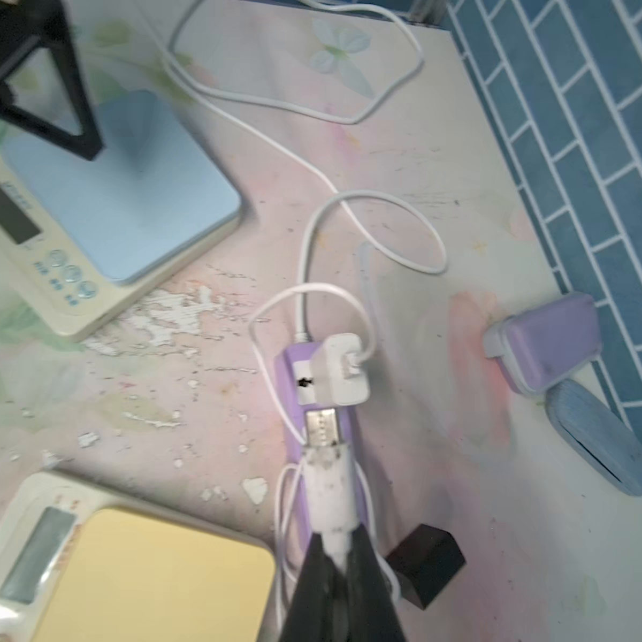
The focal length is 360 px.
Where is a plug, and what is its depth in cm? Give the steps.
Pixel: (338, 375)
Endpoints: (312, 374), (361, 366)
Size in pixels = sqrt((361 - 312)^2 + (374 - 366)^2) = 50 px
Real size: about 3.0 cm
Depth = focal length * real size / size in pixels = 360 * 3.0 / 50 = 21.6 cm
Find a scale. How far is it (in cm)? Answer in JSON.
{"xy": [85, 230], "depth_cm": 26.5}
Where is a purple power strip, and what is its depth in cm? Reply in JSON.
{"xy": [295, 353], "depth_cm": 30.5}
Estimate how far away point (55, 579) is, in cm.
22.5
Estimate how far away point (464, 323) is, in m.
0.426
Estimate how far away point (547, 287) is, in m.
0.499
